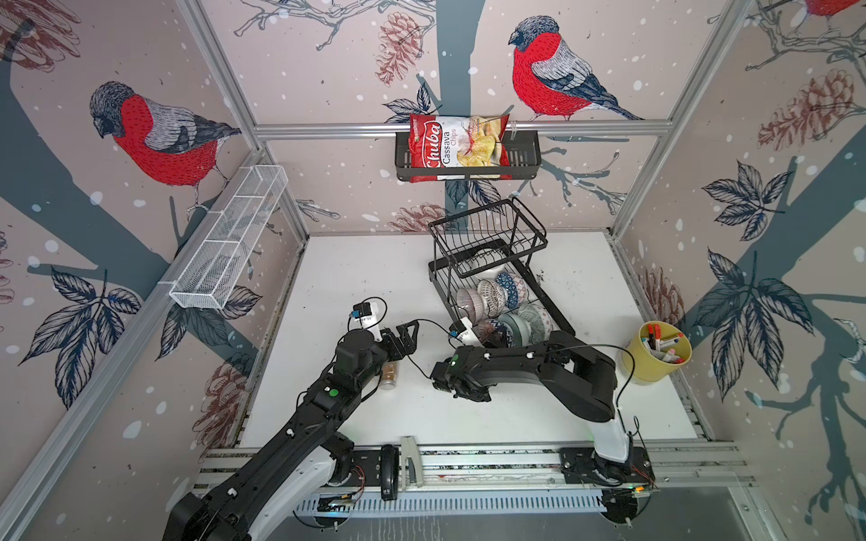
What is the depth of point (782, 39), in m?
0.643
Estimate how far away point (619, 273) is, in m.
1.119
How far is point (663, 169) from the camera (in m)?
1.020
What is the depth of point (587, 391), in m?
0.490
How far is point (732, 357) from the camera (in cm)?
77.3
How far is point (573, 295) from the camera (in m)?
1.059
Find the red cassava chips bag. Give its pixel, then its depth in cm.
(435, 141), 88.8 cm
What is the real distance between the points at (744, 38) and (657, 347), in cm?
74.2
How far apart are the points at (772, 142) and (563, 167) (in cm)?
50.2
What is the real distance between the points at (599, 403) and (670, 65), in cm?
87.4
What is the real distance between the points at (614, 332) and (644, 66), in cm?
72.3
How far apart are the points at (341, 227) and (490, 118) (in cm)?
68.9
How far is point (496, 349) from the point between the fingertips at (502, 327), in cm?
10.8
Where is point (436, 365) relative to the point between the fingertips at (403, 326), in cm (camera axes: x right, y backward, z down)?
8.1, 4.8, 8.1
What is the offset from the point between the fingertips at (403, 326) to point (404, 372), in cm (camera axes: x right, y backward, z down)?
-0.9, -8.2, 14.2
